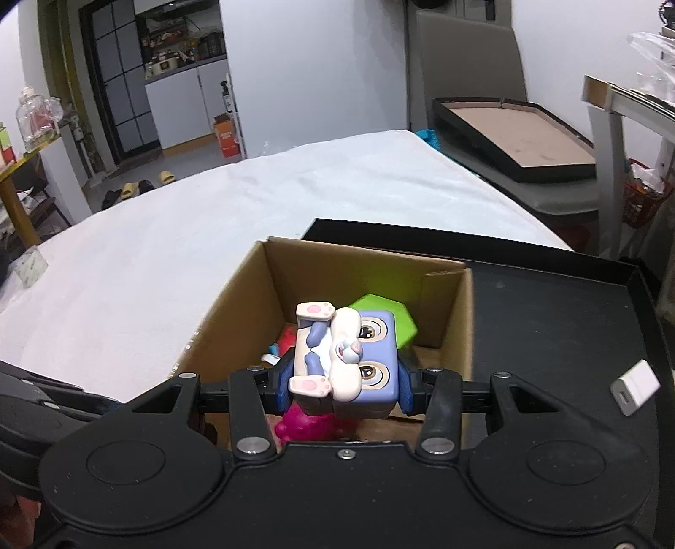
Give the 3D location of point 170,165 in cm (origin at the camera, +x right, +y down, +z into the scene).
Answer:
(-138.9, -89.0, 209.2)

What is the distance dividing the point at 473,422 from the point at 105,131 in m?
3.667

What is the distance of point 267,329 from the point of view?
256 mm

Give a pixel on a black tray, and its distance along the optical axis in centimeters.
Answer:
[557,321], 27.0 centimeters

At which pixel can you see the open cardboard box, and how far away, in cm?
[236,308], 21.0 cm

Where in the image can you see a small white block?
[635, 387]

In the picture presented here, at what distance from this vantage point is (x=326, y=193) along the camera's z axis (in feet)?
1.661

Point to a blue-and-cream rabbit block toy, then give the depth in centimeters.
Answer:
[346, 359], 11.4 centimeters

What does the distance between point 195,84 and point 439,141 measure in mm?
2362

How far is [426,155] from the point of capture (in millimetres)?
580

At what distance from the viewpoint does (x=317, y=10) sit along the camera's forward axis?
110.3 centimetres

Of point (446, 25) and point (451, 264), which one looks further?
point (446, 25)

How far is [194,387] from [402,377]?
7.0 cm

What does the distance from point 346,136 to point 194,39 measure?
2013 millimetres

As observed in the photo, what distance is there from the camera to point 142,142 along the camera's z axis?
2.567m

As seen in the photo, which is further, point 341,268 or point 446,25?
point 446,25

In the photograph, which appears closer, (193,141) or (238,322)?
(238,322)

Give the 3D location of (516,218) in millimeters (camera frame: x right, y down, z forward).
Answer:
(245, -87, 403)

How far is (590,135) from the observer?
2.062ft

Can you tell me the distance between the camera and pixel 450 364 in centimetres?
19.0

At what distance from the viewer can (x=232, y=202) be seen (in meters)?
0.519
